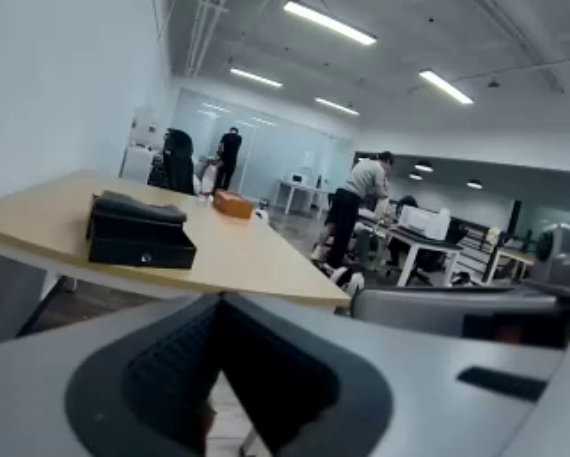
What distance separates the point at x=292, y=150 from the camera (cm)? 497.1 cm
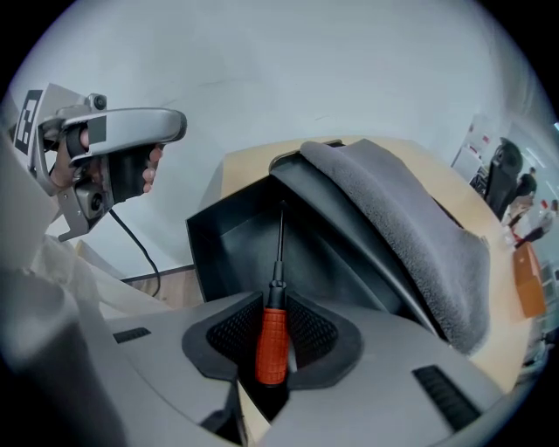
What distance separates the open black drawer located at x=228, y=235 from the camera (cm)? 17.3 cm
